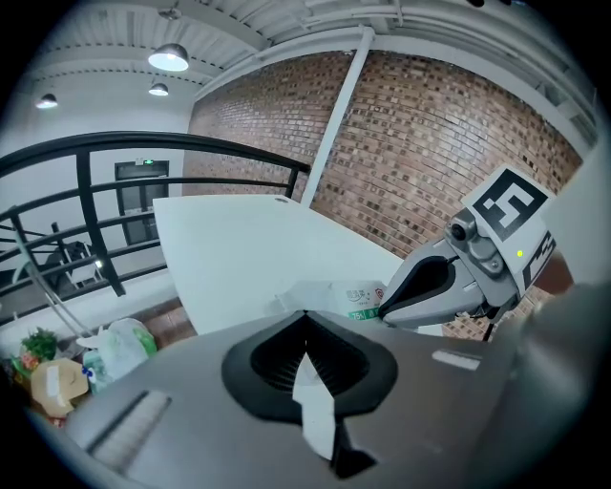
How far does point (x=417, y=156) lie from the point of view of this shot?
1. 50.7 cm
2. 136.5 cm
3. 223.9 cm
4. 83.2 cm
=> 4. 83.2 cm
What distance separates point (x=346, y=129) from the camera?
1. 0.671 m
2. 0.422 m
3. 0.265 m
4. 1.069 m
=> 4. 1.069 m
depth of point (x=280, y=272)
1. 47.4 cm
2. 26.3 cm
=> 2. 26.3 cm
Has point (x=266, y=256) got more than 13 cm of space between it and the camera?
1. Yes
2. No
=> 1. Yes
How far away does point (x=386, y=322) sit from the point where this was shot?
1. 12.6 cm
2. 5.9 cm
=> 1. 12.6 cm
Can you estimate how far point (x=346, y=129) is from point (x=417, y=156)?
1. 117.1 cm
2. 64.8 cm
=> 2. 64.8 cm
